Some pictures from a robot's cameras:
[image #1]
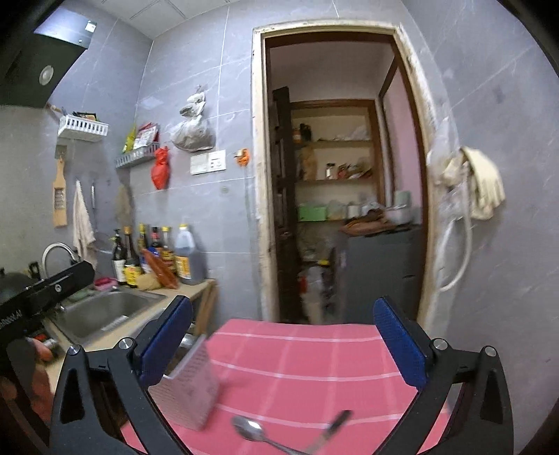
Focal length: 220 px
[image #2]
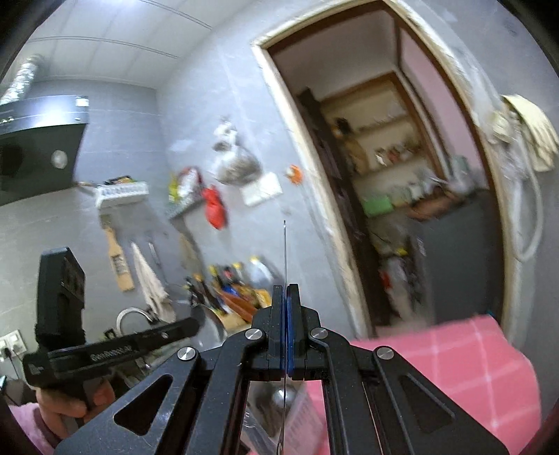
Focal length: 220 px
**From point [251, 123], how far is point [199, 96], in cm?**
Straight-line distance, point [251, 123] to point [199, 96]: 42.5 cm.

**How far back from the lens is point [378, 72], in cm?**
From where the picture was taken, point [378, 72] is about 140.8 cm away.

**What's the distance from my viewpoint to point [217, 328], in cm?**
Measured from the camera, point [217, 328] is 17.8 cm away.

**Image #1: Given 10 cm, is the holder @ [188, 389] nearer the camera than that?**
No

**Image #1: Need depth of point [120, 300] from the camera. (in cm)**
The camera depth at point [120, 300] is 71.1 cm.

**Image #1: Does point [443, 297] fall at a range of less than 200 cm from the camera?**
Yes

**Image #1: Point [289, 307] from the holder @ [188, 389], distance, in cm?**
The vector from point [289, 307] to the holder @ [188, 389] has a length of 147.9 cm.

